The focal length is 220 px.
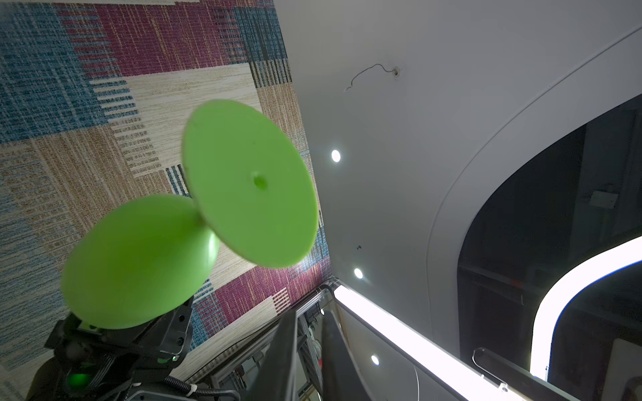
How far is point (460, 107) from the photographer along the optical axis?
1.334 meters

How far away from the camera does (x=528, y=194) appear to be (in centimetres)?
147.5

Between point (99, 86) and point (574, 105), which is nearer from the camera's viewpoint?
point (99, 86)

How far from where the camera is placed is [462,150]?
141.9cm

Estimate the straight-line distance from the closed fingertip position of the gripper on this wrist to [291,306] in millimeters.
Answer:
850

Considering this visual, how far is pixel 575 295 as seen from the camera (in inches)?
47.15

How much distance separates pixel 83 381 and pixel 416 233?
6.821 feet

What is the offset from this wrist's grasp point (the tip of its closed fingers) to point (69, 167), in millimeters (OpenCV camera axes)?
(-502, -102, 380)

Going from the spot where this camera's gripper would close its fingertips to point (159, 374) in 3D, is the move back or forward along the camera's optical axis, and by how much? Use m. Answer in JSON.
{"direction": "forward", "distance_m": 0.202}

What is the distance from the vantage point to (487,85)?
120.1cm

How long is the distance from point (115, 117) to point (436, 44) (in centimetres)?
158.1

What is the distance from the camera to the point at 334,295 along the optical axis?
87.5cm

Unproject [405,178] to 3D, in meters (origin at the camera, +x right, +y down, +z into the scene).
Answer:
(0.793, -0.120, 1.829)

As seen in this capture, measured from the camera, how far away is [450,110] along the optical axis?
138.6cm

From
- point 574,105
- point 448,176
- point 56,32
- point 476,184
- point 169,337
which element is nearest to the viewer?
point 169,337

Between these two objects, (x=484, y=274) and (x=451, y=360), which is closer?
(x=451, y=360)

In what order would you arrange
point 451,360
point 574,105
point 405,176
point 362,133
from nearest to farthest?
point 451,360, point 574,105, point 405,176, point 362,133

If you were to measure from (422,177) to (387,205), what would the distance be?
0.463 metres

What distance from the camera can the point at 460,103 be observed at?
1328mm

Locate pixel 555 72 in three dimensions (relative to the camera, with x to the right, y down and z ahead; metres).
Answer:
(1.105, -0.507, 1.000)

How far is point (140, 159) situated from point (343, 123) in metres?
1.865

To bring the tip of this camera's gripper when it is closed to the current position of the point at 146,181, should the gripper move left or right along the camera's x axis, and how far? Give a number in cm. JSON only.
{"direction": "left", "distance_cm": 39.4}

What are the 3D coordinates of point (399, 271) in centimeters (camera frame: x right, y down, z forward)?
(92.9, 74.2, 229.2)

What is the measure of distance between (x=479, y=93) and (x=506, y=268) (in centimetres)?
129.2

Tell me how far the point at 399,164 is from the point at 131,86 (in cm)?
173.9

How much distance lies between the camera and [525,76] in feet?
3.533

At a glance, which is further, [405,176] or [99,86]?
[405,176]
